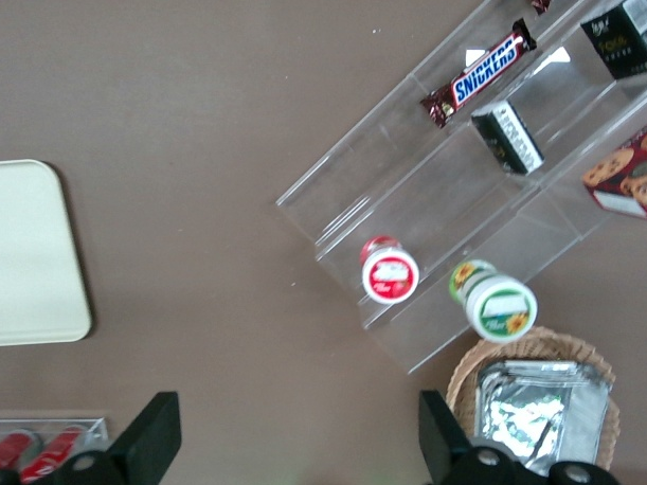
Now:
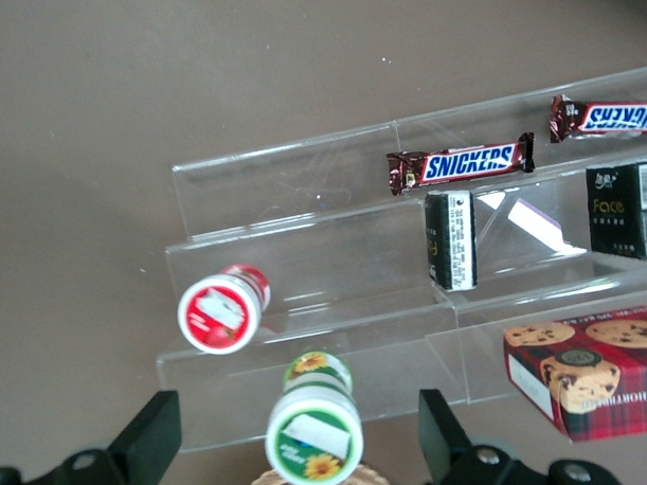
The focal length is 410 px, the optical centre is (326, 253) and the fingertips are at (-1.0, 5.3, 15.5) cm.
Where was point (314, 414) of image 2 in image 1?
[495, 295]
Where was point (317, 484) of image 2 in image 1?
[517, 335]
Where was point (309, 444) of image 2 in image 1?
[502, 313]
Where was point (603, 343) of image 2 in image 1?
out of view
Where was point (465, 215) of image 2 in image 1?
[511, 117]
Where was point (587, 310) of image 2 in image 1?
[633, 128]
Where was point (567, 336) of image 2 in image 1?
[629, 157]
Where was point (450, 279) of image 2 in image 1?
[524, 166]
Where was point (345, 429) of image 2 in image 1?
[519, 293]
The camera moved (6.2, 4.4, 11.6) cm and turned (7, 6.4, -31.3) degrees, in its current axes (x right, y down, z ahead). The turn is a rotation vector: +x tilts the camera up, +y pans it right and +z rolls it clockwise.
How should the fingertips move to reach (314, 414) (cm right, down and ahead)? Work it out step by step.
In image 1: (495, 295)
Lens distortion: small
With the camera's turn undone = (495, 295) rotated by (-7, -6.4, 31.3) degrees = (391, 412)
Parallax in x = 391 - 314 = 77 px
Pixels from centre = 391 - 326 = 65 px
Depth = (focal length * move right - pixels from centre * move ahead) / parallax = (410 * 6.2 - 65 * 11.6) / 77 = (2542 - 754) / 77 = 1788 / 77 = 23.2 cm
Right of the camera = (x - centre x) * depth / focal length = (314 - 326) * 23.2 / 410 = -0.7 cm
Down from the camera = (y - centre y) * depth / focal length = (414 - 253) * 23.2 / 410 = 9.1 cm
Offset = (right, down, depth) - fingertips = (-0.7, 9.1, 23.2) - (-1.0, 5.3, 15.5) = (0.3, 3.8, 7.7) cm
Between the fingers? no
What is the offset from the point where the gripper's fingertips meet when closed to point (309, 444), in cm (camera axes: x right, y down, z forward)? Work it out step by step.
In image 1: (502, 313)
Lens distortion: small
With the camera's turn undone = (502, 313) rotated by (-7, -6.4, 31.3) degrees = (388, 432)
Parallax in x = 388 - 309 = 79 px
Pixels from centre = 388 - 326 = 62 px
Depth = (focal length * move right - pixels from centre * move ahead) / parallax = (410 * 6.2 - 62 * 11.6) / 79 = (2542 - 719.2) / 79 = 1822.8 / 79 = 23.1 cm
Right of the camera = (x - centre x) * depth / focal length = (309 - 326) * 23.1 / 410 = -1.0 cm
Down from the camera = (y - centre y) * depth / focal length = (444 - 253) * 23.1 / 410 = 10.8 cm
Offset = (right, down, depth) - fingertips = (-1.0, 10.8, 23.1) - (-1.0, 5.3, 15.5) = (0.0, 5.5, 7.6) cm
Between the fingers? no
